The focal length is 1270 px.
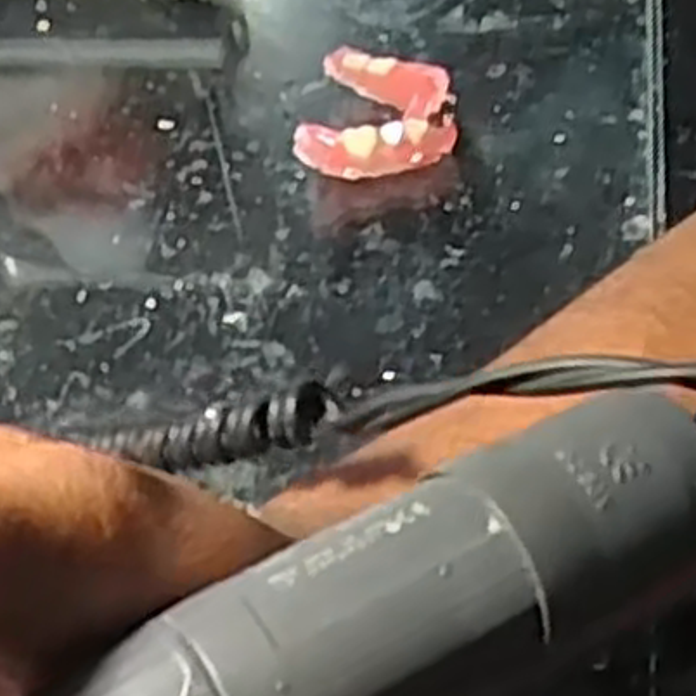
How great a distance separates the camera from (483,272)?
1.238 ft

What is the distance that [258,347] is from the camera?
36.8 cm

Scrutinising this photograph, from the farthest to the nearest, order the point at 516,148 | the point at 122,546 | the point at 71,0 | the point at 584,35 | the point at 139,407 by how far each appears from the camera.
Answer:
1. the point at 71,0
2. the point at 584,35
3. the point at 516,148
4. the point at 139,407
5. the point at 122,546

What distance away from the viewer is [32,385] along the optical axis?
1.206 feet

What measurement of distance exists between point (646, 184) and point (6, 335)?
20.2 centimetres

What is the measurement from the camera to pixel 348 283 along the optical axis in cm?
38.2

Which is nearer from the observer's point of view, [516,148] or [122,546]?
[122,546]

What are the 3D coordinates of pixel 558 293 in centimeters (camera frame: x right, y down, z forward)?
(6.2, -1.6, 36.9)

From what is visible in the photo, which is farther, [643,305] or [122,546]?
[643,305]

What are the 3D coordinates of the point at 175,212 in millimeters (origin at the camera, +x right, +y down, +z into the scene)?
(-56, -44, 416)

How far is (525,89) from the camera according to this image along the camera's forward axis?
0.439 meters

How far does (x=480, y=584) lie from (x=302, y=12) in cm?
38.6

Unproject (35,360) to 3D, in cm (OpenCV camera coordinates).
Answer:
(-9.1, 0.4, 37.5)

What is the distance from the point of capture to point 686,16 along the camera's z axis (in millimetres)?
461

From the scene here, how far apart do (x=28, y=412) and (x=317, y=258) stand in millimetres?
98

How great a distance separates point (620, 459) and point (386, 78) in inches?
11.83

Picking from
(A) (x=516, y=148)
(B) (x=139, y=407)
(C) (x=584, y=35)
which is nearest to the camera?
(B) (x=139, y=407)

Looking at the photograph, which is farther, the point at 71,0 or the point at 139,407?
the point at 71,0

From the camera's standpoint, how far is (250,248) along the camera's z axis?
1.313ft

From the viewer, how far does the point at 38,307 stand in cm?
38.9

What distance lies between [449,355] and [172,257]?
0.329ft

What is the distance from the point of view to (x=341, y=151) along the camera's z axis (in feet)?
1.344

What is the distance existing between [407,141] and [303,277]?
0.061 metres
